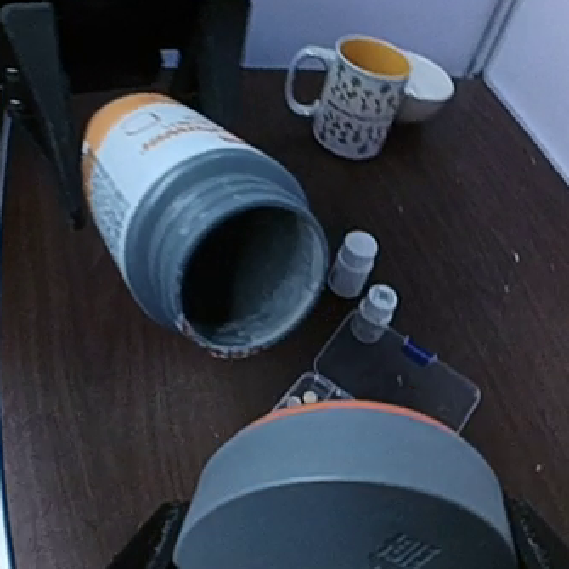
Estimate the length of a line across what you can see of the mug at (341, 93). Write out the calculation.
Real span: about 13.4 cm
Endpoints: (324, 147), (361, 36)
Span in the image = sqrt((361 - 324)^2 + (147 - 36)^2) = 117 px
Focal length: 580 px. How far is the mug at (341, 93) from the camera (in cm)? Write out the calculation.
Depth = focal length * real span / span in the image = 580 * 13.4 / 117 = 66.4 cm
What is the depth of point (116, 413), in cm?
38.7
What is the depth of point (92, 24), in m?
0.20
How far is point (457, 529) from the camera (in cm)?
6.7
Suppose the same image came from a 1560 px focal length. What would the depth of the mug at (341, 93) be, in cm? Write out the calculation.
Depth = focal length * real span / span in the image = 1560 * 13.4 / 117 = 178.7 cm
